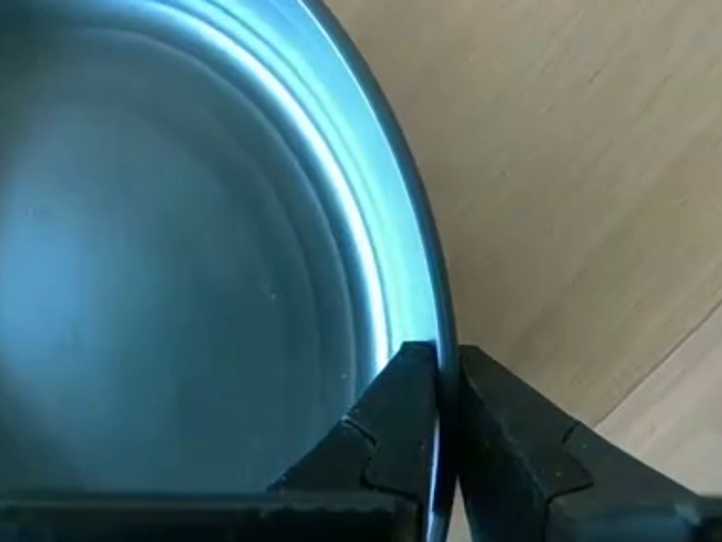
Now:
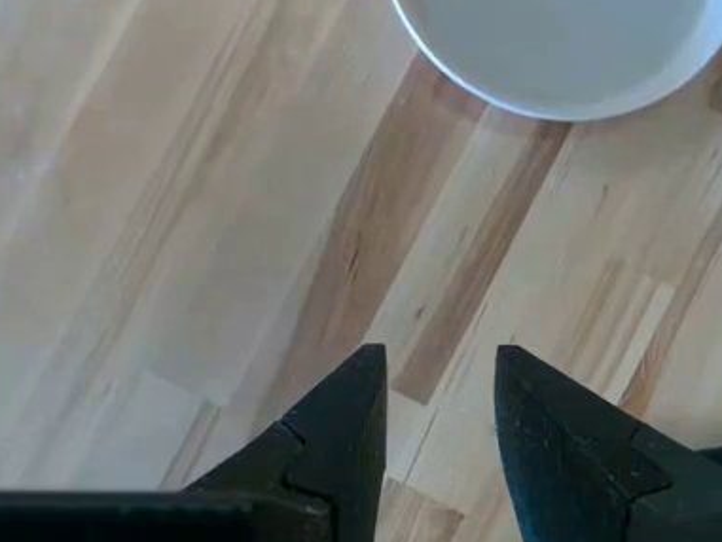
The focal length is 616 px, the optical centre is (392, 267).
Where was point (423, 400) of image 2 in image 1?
out of view
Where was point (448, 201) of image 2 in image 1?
out of view
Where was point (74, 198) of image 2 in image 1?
[678, 206]
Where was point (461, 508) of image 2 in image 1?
out of view
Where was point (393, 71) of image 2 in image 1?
out of view
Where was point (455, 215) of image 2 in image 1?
out of view
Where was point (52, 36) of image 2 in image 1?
[702, 2]
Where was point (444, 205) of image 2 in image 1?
out of view
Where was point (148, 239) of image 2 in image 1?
out of view
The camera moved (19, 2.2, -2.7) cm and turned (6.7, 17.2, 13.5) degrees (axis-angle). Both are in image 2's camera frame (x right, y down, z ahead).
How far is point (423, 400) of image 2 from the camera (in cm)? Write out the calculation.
In image 1: out of view, so can't triangulate
Depth ≈ 31.1 cm
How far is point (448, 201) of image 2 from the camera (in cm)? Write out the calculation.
In image 1: out of view, so can't triangulate
Depth ≈ 31.3 cm
